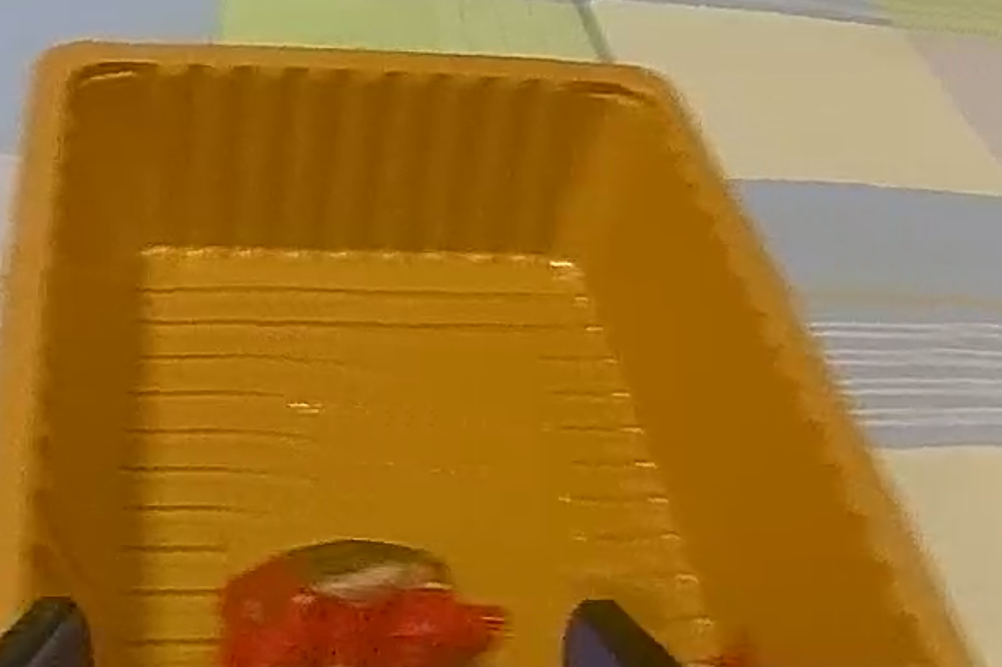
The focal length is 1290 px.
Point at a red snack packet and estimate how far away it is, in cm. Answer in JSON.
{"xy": [351, 618], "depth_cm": 29.3}
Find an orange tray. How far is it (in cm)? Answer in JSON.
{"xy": [466, 306], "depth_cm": 42.7}
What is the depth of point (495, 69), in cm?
42.3
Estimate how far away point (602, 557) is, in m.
0.35
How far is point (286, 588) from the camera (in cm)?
29.7
